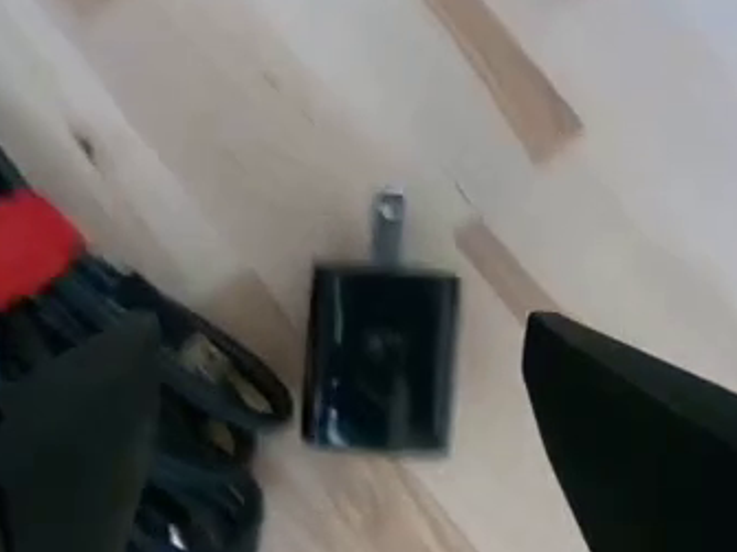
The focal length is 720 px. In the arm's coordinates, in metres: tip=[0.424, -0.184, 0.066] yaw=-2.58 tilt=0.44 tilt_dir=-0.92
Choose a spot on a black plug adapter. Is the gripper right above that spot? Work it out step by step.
Black plug adapter: pixel (383, 355)
Spot straight below the gripper: (341, 331)
Error right in the picture ≈ 0.008 m
Error up in the picture ≈ -0.005 m
Picture right, in the arm's axes = (cos(yaw), sin(yaw)) = (cos(-2.58), sin(-2.58)) = (-0.846, -0.533)
Picture up, in the arm's axes = (-sin(yaw), cos(yaw)) = (0.533, -0.846)
Move = error right * picture right + error up * picture up = 0.008 * (-0.846, -0.533) + (-0.005) * (0.533, -0.846) = (-0.009, 0.000) m
New position = tip + move = (0.424, -0.184) + (-0.009, 0.000) = (0.415, -0.184) m
Distance to move = sqrt((-0.009)^2 + 0.000^2) = 0.009 m
Lined up (within 0.02 m)? 0.009 < 0.02, so yes
